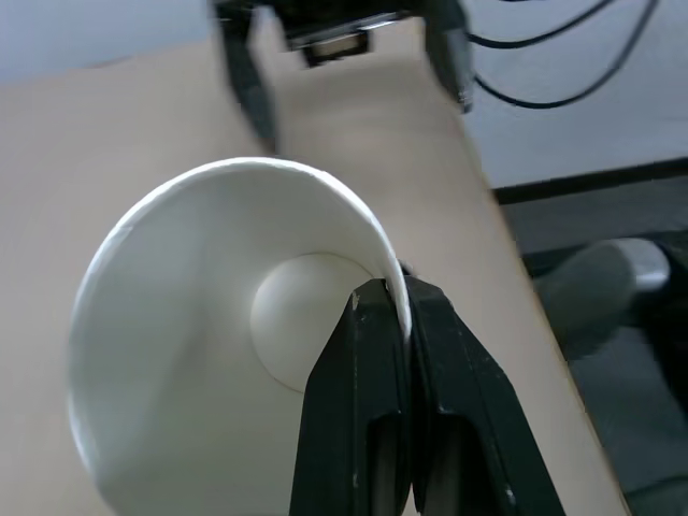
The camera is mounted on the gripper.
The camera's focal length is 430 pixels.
The spot at (339, 339) — depth?
Options: 543mm | 69mm | 137mm | 273mm
69mm
Report the depth value at the spot at (227, 167).
Options: 79mm | 54mm | 116mm
79mm
what is distance of the spot at (441, 30) to the camera
Options: 17mm | 180mm | 82mm | 37mm
180mm
The spot at (128, 471) or the spot at (283, 249), which one's closer?
Options: the spot at (283, 249) | the spot at (128, 471)
the spot at (128, 471)
Work out how far the spot at (227, 167) is from the spot at (441, 30).
Options: 144mm | 285mm | 564mm | 1115mm
144mm
